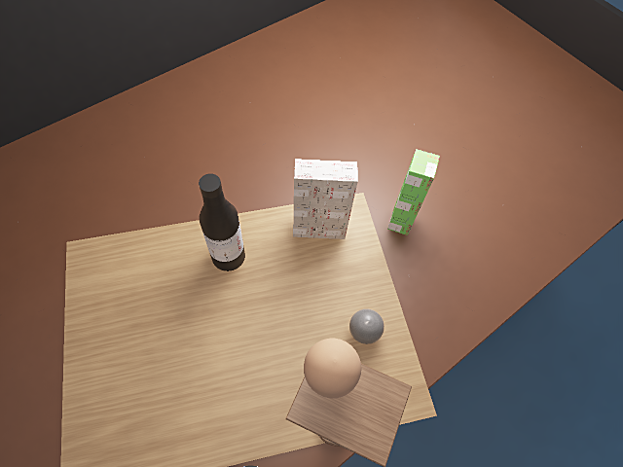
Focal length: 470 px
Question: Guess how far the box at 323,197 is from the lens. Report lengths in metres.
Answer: 0.750

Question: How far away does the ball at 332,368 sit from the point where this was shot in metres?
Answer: 0.507

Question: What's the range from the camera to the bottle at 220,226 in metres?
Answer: 0.701

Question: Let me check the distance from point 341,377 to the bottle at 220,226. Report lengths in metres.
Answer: 0.307

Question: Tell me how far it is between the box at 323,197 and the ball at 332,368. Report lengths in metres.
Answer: 0.317

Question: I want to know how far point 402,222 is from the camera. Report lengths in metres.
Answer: 0.852

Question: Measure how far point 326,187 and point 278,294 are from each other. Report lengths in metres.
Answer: 0.215

